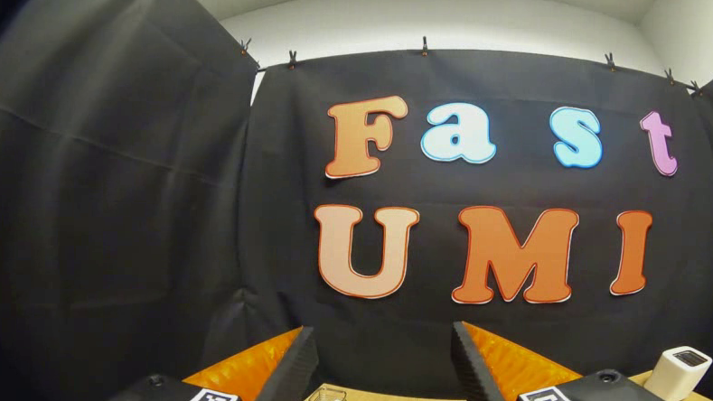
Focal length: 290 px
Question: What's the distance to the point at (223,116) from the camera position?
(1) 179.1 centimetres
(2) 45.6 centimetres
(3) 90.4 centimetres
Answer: (3)

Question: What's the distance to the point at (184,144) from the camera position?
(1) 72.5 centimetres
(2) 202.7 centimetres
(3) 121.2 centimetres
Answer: (1)

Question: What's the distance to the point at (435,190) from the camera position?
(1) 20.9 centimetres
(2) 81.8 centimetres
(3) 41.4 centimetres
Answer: (2)

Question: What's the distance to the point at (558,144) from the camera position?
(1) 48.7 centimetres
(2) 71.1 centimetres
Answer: (2)

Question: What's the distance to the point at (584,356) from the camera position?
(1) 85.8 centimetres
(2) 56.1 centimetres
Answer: (2)

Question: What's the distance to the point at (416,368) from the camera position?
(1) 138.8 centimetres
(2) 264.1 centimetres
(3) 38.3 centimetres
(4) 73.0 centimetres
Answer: (4)

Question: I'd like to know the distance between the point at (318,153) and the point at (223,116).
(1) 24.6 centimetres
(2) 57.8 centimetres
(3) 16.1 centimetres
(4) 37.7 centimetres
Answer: (4)

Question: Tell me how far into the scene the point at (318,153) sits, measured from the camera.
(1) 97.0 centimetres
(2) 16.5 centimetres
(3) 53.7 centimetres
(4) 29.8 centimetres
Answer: (1)

